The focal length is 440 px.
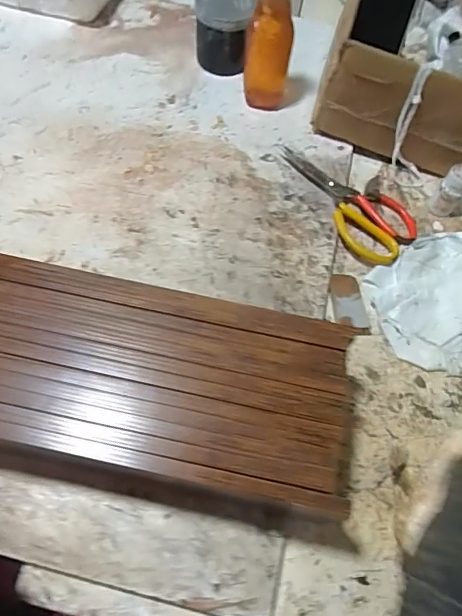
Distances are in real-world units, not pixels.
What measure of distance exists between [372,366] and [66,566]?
348 millimetres

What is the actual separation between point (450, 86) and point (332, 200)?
0.170m

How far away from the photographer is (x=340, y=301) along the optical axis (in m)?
0.489

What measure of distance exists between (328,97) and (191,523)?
0.519 meters

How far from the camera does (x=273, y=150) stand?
0.604m

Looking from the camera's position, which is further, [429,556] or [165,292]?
[165,292]

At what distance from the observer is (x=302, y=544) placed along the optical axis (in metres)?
0.385

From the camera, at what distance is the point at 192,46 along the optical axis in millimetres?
699

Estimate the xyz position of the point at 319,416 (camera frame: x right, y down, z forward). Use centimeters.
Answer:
(6.9, 8.5, 34.2)

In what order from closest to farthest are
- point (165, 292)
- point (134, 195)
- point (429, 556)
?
point (429, 556) → point (165, 292) → point (134, 195)

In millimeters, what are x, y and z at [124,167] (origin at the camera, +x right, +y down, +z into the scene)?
(-134, -175, 572)

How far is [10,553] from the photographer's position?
35.2 centimetres

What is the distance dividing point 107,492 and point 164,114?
49.1cm

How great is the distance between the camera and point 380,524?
39.9 centimetres

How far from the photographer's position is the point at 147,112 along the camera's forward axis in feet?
2.050

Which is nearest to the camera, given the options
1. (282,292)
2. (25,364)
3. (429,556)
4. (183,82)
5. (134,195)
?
(429,556)

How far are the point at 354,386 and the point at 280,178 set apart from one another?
0.285 meters

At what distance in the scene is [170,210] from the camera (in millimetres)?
545

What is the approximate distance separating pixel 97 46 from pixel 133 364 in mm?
553

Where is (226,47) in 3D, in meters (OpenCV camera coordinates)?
(-0.007, -0.355, 0.635)

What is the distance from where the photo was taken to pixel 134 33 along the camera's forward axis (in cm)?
71.0

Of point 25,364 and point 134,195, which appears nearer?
point 25,364

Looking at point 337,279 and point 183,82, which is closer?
point 337,279
